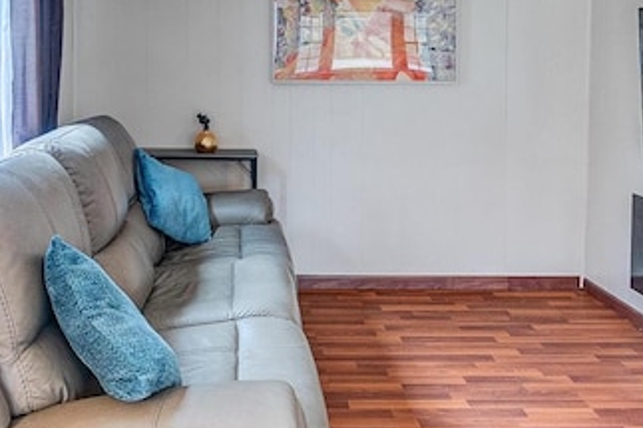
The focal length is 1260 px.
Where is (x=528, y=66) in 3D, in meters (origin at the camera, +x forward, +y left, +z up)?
(6.67, -1.07, 0.76)

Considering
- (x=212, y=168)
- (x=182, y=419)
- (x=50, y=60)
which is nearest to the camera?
(x=182, y=419)

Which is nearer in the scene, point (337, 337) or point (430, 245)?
point (337, 337)

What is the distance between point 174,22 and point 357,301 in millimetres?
1714

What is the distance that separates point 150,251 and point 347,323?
154 centimetres

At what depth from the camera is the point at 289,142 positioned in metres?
6.60

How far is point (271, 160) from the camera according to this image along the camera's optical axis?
6609 millimetres

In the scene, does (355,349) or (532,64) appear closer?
(355,349)

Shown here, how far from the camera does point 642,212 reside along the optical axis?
550cm

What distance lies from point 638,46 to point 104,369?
161 inches

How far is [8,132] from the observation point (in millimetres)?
4650

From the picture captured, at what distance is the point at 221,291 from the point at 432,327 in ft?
6.49

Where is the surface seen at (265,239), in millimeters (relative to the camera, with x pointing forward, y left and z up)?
(5065, 225, -104)

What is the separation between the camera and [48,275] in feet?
8.53

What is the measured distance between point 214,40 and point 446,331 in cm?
200

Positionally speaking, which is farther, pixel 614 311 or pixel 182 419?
pixel 614 311

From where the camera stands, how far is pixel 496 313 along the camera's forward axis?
6133 mm

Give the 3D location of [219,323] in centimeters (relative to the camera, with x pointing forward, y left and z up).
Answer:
(360, 29, -31)

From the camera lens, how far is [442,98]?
6649 millimetres

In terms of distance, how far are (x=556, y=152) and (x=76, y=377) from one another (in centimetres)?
446

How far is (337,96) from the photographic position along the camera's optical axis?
21.7ft

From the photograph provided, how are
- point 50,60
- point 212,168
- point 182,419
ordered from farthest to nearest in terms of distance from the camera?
point 212,168, point 50,60, point 182,419

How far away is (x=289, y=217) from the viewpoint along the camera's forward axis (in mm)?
6638
